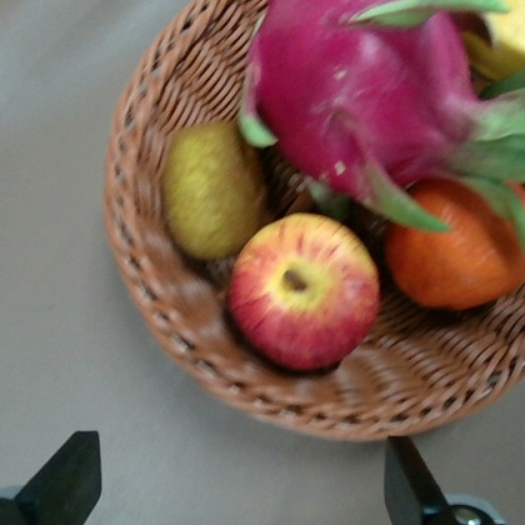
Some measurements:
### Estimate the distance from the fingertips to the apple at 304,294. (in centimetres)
The gap from the gripper tips to the apple at 304,294 is around 7.9 cm.

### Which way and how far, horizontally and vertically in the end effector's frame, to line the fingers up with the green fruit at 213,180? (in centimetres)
The sideways and vertical offset from the gripper's axis to the green fruit at 213,180 is 1.8 cm to the left and 10.3 cm up.

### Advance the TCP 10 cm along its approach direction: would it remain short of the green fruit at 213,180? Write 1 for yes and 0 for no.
0

